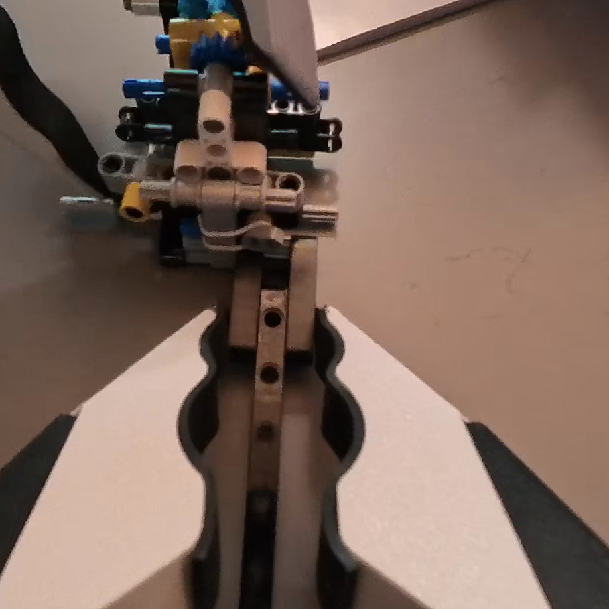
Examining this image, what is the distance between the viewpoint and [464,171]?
0.631ft

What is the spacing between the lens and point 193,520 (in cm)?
7.1

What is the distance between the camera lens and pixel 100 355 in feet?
0.51

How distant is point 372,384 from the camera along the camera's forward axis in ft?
0.34

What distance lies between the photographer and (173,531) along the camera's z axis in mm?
69

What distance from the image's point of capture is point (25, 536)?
6.7 cm

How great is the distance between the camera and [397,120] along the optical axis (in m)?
0.20

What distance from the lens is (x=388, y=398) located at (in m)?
0.10

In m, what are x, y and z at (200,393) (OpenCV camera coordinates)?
(-0.020, 0.018, 0.099)

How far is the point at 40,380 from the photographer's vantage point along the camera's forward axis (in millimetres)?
151
